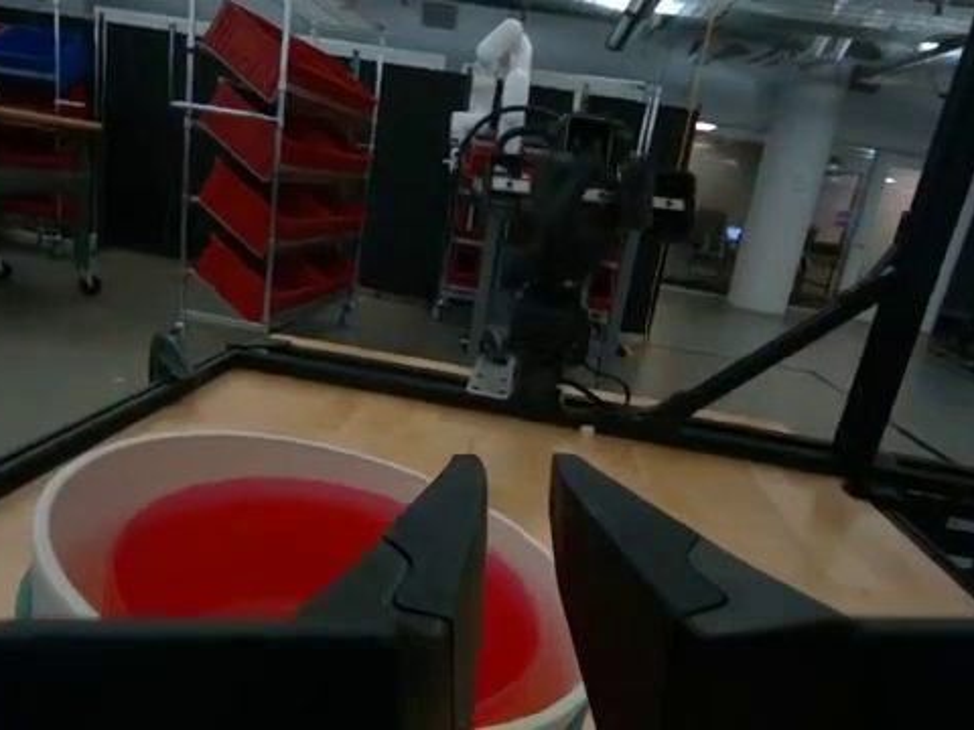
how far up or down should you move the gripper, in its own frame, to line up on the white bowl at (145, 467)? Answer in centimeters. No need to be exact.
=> Move 4 centimeters down.
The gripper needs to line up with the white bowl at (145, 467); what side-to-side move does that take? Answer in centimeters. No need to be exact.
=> Approximately 11 centimeters to the left.
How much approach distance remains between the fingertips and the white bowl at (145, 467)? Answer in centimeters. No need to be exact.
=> About 8 centimeters, forward only.
